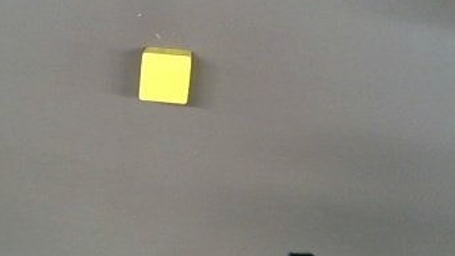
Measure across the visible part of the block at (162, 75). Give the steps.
Real span: about 5.3 cm
Opposite edges: (138, 73), (191, 78)
Span in pixels = sqrt((191 - 138)^2 + (78 - 73)^2) = 53 px
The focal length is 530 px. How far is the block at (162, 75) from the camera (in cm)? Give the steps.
Distance from the camera = focal length * real span / span in pixels = 530 * 5.3 / 53 = 53.0 cm
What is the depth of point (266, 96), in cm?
57.6
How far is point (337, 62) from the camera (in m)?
0.567
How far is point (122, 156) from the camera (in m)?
0.595
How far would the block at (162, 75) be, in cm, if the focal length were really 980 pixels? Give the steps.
Distance from the camera = focal length * real span / span in pixels = 980 * 5.3 / 53 = 98.0 cm
